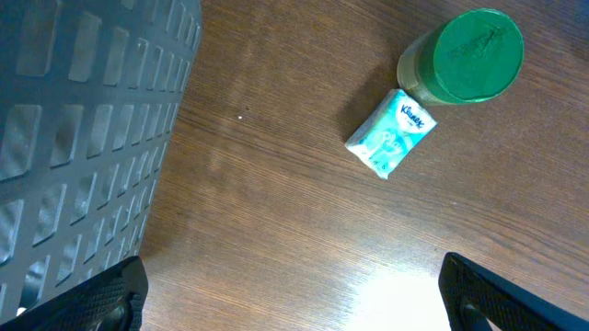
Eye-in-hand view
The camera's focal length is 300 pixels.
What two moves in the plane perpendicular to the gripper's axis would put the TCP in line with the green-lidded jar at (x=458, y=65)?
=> Shift it 12.0 cm to the right and 4.3 cm up.
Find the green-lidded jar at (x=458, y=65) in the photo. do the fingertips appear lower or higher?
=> In the photo, the fingertips appear lower than the green-lidded jar at (x=458, y=65).
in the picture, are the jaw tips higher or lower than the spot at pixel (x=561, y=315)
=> The jaw tips are higher in the picture.
